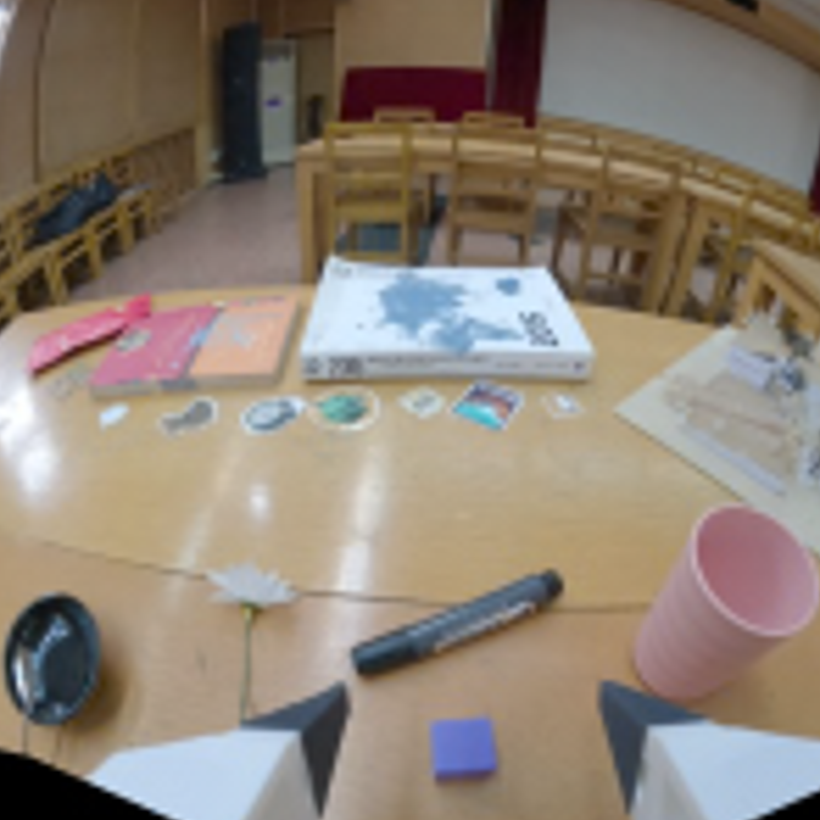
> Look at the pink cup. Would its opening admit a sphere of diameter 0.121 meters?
nope
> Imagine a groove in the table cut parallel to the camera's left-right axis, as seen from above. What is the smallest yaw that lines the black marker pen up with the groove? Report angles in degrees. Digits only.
21
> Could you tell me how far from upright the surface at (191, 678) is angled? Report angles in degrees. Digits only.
90
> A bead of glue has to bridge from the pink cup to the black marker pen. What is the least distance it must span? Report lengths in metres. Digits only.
0.050
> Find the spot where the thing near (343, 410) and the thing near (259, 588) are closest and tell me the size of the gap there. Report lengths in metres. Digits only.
0.160
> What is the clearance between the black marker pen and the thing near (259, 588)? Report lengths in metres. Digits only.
0.053
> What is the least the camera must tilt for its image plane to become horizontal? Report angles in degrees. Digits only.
52
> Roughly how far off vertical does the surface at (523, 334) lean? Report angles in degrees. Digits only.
88
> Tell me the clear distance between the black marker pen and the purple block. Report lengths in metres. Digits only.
0.043
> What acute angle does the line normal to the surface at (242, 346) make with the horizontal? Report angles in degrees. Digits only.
90
